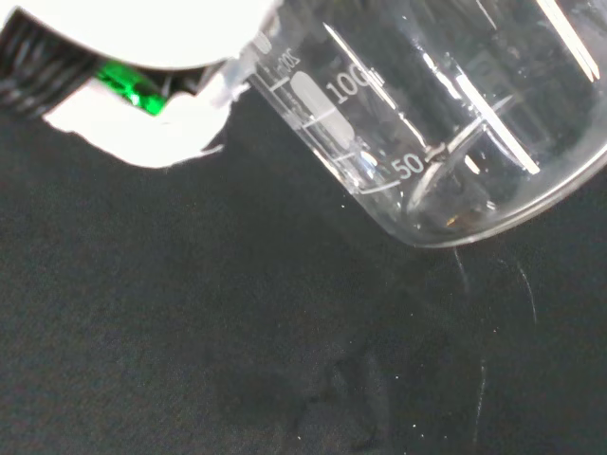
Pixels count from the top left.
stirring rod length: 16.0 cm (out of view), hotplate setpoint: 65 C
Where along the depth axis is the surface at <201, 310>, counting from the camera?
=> 247 millimeters
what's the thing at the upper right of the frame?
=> a clear beaker with white graduation marks
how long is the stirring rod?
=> 16.0 cm
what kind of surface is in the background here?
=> It's a dark, nearly black surface with some light specks and faint scratch-like marks.
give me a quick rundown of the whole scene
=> A clear graduated beaker is tilted in the upper right, with 50 and 100 markings visible. At the upper left is a white part with black ridges and a bright green patch, probably the gripper. Everything else is a dark surface with small specks and faint streaks.
